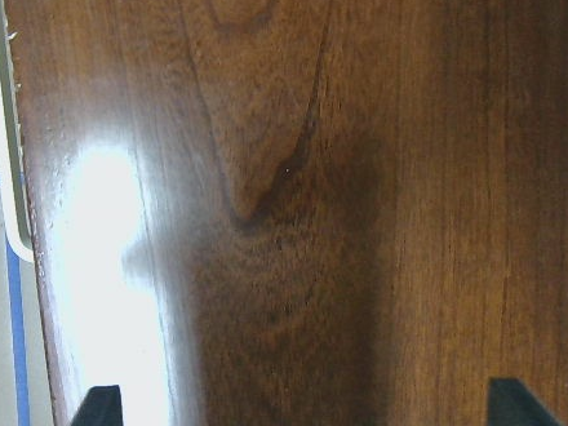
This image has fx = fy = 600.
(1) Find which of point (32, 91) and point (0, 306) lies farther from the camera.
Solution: The farther one is point (0, 306).
